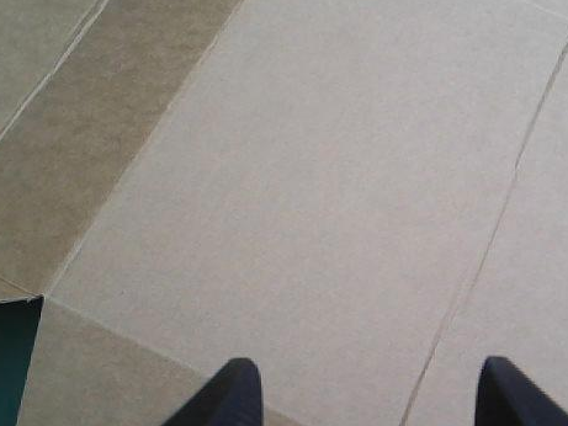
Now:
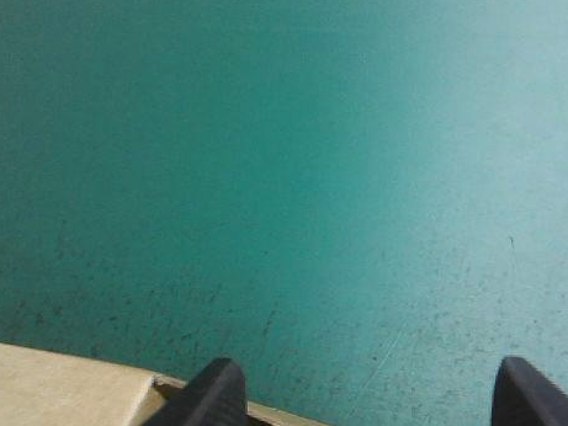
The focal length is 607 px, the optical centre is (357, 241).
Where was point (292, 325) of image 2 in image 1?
out of view
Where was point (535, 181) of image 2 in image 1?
out of view
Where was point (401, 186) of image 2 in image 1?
out of view
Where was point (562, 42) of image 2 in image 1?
out of view
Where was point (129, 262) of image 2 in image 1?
out of view
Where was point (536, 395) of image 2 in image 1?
on the gripper
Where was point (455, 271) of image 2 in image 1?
out of view
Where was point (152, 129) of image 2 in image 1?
out of view
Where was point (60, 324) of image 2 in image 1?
out of view
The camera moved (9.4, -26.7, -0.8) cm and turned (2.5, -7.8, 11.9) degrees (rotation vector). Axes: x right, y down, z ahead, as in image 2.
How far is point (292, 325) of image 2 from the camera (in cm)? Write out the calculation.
In image 1: out of view, so can't triangulate
Depth by eye ≈ 41.5 cm
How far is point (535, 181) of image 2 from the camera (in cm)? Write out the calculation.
In image 1: out of view, so can't triangulate
Depth by eye ≈ 41.4 cm
